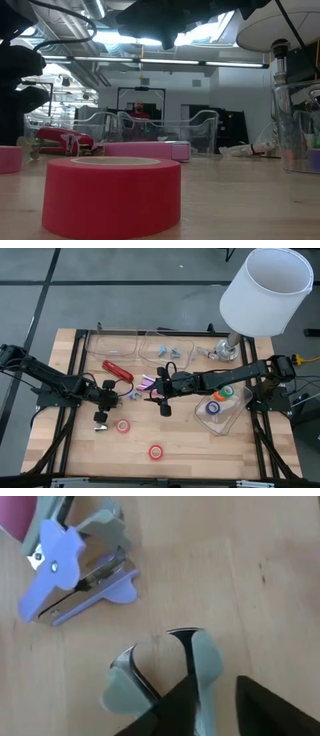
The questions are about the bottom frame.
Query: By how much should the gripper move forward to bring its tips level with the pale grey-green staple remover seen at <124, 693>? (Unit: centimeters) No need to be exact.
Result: 2 centimeters
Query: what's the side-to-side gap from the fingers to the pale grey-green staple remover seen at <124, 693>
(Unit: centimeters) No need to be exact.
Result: left by 4 centimeters
